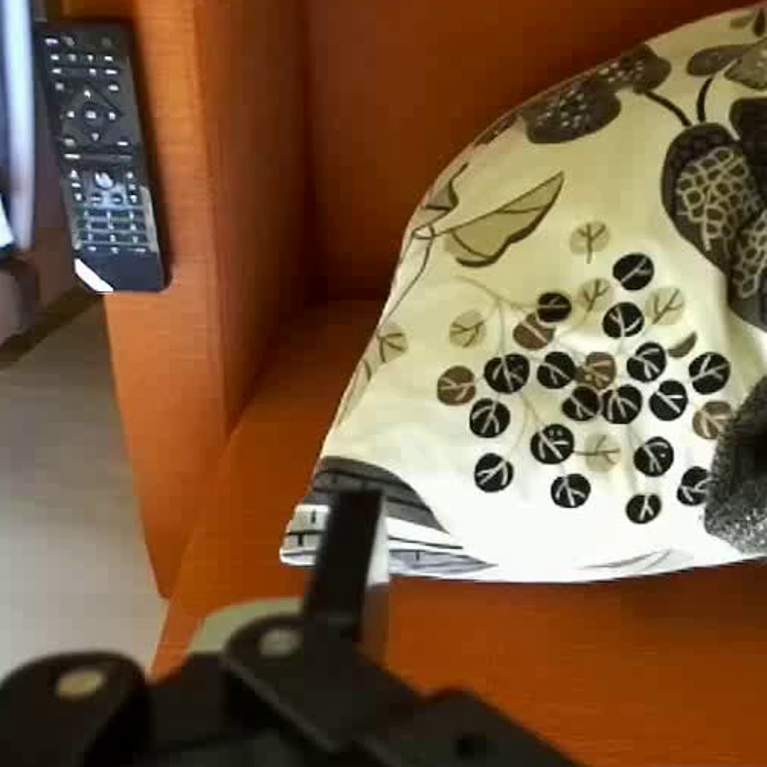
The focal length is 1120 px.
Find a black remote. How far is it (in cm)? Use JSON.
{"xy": [96, 154], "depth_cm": 64.5}
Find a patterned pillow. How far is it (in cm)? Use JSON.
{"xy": [566, 342], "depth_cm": 56.4}
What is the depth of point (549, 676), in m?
0.589
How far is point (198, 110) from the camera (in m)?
0.651
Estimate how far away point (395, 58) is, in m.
0.825
